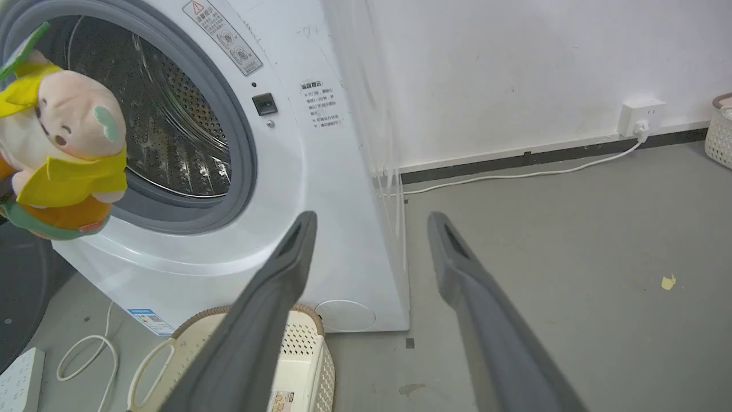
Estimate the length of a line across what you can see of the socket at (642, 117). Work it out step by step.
Physical size: about 11.9 cm
Edge pixels: (619, 120), (664, 116)
Apparent size = sqrt((664 - 619)^2 + (120 - 116)^2) = 45 px
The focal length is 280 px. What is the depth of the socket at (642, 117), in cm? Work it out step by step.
Distance = focal length * physical size / apparent size = 280 * 11.9 / 45 = 74.0 cm
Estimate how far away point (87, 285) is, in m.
0.940
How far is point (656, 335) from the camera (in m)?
0.450
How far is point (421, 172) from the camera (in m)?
0.936
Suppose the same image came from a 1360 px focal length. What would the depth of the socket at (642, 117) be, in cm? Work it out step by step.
Distance = focal length * physical size / apparent size = 1360 * 11.9 / 45 = 359.6 cm
